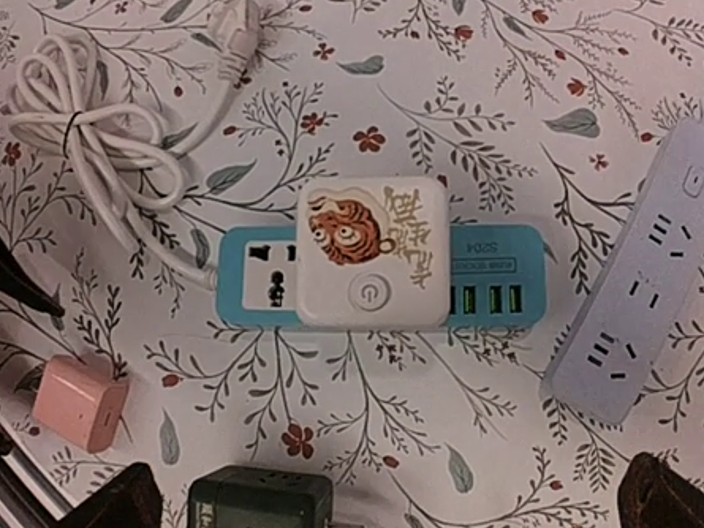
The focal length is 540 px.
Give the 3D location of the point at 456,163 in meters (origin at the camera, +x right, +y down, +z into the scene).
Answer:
(0.058, -0.055, 0.291)

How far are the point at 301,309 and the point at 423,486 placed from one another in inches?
5.03

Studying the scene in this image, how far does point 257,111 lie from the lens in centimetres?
31.2

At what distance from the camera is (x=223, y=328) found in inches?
11.29

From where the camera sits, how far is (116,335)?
29.3cm

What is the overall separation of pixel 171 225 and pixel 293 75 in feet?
0.381

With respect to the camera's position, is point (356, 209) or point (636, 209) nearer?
point (356, 209)

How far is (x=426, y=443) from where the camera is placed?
263 mm

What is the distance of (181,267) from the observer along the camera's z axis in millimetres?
287

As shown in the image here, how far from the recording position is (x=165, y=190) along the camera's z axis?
308 millimetres

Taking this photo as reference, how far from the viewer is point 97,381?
265 millimetres

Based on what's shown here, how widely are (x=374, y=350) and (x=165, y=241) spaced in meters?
0.135

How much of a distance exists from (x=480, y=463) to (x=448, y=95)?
205 millimetres

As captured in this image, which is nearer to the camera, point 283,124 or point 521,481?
point 521,481

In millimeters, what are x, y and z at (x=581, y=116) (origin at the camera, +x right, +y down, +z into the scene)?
(135, -86, 289)

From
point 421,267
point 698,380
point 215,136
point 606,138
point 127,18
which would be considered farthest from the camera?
point 127,18

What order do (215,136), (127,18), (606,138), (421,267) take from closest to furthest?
(421,267) → (606,138) → (215,136) → (127,18)

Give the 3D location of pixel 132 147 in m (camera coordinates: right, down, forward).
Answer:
(-0.134, -0.068, 0.304)

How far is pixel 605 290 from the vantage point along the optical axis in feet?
0.793

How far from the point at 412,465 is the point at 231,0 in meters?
0.281

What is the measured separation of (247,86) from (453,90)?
12.5 cm

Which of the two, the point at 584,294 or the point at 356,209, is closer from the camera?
the point at 356,209

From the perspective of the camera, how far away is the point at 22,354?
0.297m
